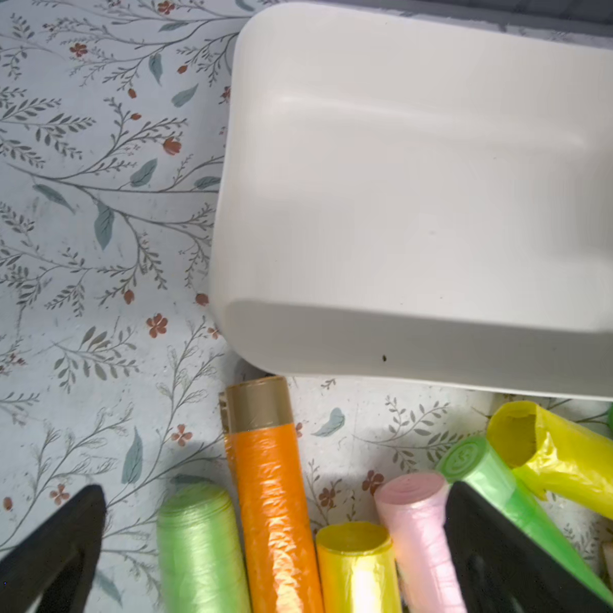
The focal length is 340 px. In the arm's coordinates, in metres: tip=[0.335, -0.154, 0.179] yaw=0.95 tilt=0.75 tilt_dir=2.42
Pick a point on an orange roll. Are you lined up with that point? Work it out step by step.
Orange roll: pixel (271, 478)
Spot straight below the gripper: (253, 450)
Offset right in the image ≈ 0.011 m
Offset up in the image ≈ -0.015 m
Image right, in the arm's axes = (cos(yaw), sin(yaw)) = (cos(0.95), sin(0.95)) = (0.582, 0.813)
Image up, in the arm's axes = (-sin(yaw), cos(yaw)) = (-0.813, 0.582)
Move = offset right · image right + offset up · image up = 0.011 · (0.582, 0.813) + (-0.015) · (-0.813, 0.582) = (0.019, 0.000) m
New position = tip + move = (0.335, -0.154) + (0.019, 0.000) = (0.354, -0.154) m
Length of the move = √(0.019² + 0.000²) = 0.019 m
Lined up (within 0.02 m)? 0.019 < 0.02, so yes
